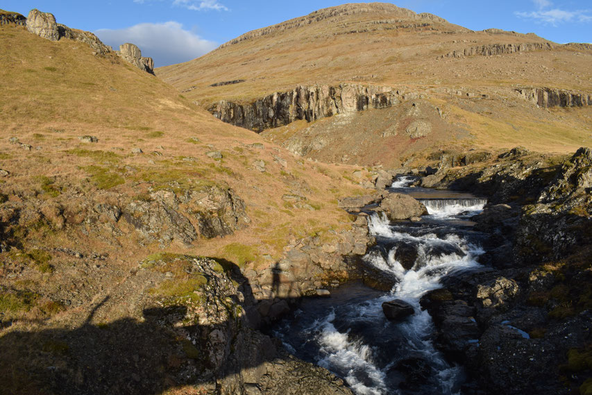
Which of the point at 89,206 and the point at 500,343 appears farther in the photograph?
the point at 89,206

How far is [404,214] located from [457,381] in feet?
103

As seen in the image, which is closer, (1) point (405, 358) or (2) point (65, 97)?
(1) point (405, 358)

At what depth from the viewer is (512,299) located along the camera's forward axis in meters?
21.8

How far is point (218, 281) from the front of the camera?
18906 millimetres

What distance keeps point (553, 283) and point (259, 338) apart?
2030cm

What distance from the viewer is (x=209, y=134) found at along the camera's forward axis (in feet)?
196

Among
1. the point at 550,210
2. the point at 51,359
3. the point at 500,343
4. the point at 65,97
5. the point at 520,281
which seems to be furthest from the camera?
the point at 65,97

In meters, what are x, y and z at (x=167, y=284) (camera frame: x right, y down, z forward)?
(-7.11, 4.84, 16.52)

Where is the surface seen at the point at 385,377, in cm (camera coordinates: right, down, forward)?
(579, 1168, 1931)

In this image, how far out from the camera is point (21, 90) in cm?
5362

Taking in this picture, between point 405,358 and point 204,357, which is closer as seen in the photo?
point 204,357

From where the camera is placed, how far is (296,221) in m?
39.6

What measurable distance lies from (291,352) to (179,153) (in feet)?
117

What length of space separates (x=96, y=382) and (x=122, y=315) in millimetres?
3324

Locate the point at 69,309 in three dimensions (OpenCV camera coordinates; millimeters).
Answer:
(-11473, 5666, 15133)

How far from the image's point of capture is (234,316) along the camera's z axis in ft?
56.5

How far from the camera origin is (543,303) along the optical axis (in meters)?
19.5

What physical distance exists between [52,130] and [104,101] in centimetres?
1926

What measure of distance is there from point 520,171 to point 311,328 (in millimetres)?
49476

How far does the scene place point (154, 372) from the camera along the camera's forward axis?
13352 millimetres

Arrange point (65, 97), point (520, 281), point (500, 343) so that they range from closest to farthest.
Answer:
point (500, 343)
point (520, 281)
point (65, 97)

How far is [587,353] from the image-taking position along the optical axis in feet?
46.6
